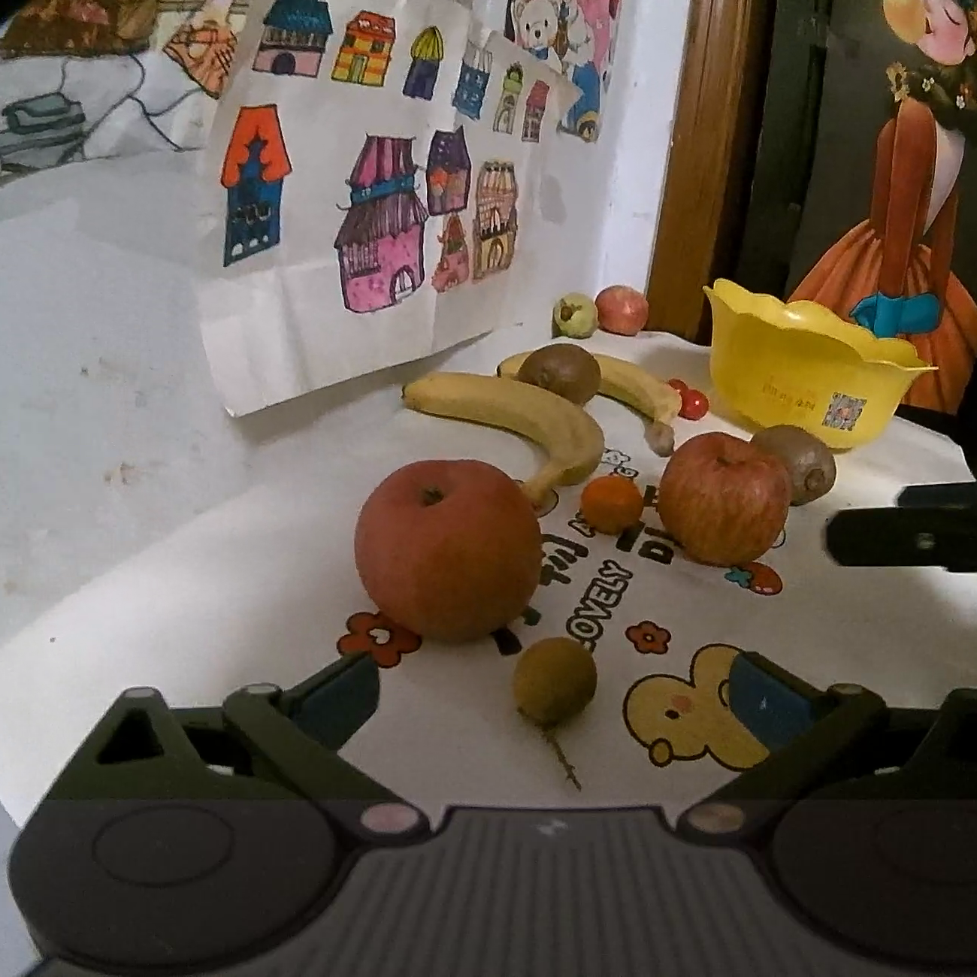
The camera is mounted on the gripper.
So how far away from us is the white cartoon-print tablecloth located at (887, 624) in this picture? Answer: 24.7 centimeters.
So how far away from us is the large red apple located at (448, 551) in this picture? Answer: 17.6 centimeters.
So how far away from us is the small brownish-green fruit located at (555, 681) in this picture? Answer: 17.0 centimeters.
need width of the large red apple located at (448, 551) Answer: 6.7 centimeters.
